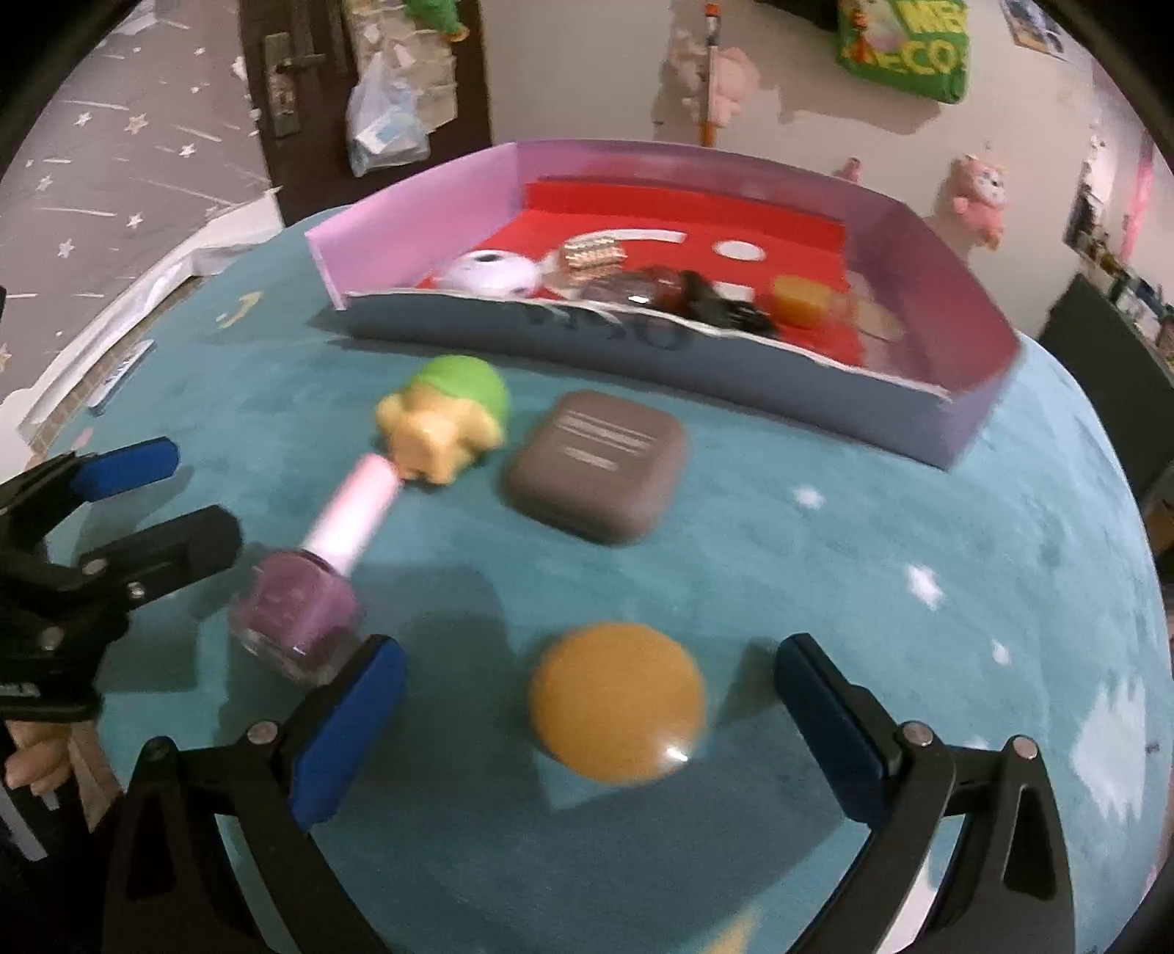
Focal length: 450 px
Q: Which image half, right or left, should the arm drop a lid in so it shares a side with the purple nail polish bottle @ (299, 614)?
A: Left
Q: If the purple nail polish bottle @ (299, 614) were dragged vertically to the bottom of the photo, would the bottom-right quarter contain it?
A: No
